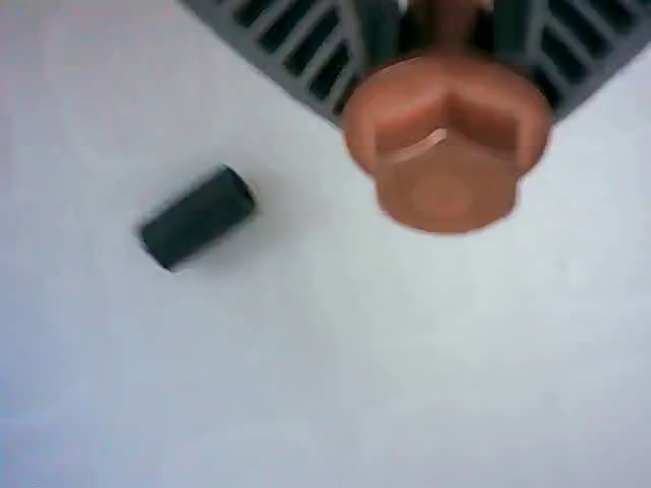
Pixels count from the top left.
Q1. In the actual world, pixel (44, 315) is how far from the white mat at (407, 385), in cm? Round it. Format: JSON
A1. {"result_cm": 24}

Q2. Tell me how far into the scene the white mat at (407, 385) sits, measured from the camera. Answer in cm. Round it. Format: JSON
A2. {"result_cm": 31}

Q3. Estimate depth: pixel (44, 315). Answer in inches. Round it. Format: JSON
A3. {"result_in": 12}

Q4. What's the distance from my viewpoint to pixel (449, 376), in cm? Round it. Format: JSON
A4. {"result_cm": 31}

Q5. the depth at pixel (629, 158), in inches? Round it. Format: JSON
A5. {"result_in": 13}

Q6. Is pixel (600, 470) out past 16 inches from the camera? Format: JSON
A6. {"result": false}

